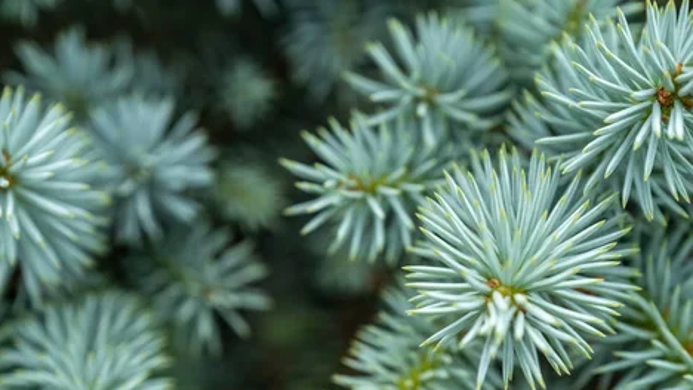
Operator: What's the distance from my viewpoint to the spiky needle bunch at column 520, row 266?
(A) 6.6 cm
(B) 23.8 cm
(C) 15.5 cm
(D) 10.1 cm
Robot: B
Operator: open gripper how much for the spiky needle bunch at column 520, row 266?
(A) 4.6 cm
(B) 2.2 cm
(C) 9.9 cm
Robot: A
